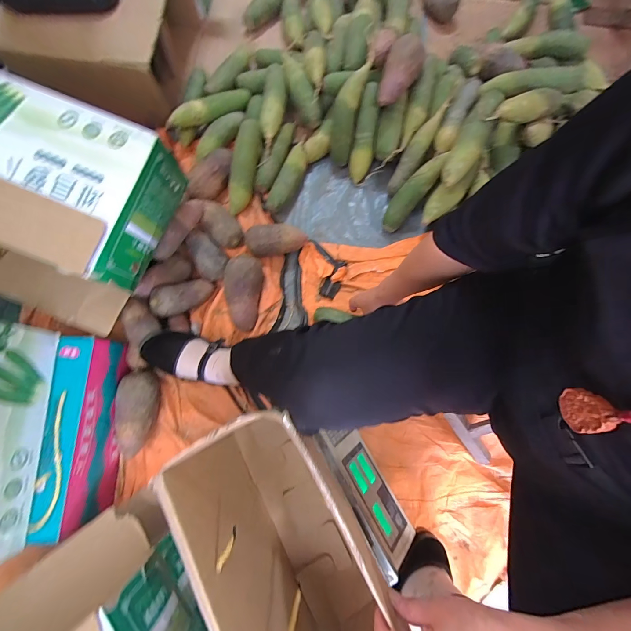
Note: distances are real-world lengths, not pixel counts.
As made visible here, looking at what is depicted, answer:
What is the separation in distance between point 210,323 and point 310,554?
49.2cm

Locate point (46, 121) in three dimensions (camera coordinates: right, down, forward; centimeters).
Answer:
(-43.7, -31.4, 50.1)

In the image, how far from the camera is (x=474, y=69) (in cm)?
77.2

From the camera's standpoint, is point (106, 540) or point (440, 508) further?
point (440, 508)

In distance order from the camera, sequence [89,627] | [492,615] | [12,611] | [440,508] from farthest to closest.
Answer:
[440,508]
[12,611]
[89,627]
[492,615]

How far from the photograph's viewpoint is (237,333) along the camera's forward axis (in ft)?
2.317

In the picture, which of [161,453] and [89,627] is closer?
[89,627]

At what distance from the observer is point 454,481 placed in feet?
2.144

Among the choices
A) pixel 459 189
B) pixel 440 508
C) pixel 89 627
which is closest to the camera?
pixel 89 627

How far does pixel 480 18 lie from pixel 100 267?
1.297m

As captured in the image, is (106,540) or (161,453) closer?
(106,540)

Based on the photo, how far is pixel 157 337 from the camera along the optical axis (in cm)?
60.4

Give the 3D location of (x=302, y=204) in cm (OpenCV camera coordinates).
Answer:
(-3.4, -29.2, 80.9)

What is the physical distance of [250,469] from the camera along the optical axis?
0.559m

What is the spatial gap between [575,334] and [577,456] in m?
0.129

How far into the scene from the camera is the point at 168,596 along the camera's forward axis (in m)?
0.445

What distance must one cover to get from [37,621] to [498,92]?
125.9 centimetres

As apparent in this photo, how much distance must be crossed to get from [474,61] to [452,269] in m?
0.706

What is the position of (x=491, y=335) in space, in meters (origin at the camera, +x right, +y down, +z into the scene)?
(0.186, 0.021, 0.324)

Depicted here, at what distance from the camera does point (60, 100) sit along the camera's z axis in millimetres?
505

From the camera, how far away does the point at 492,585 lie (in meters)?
0.609

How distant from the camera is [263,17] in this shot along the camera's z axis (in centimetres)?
93.9

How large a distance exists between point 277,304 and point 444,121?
1.861 feet
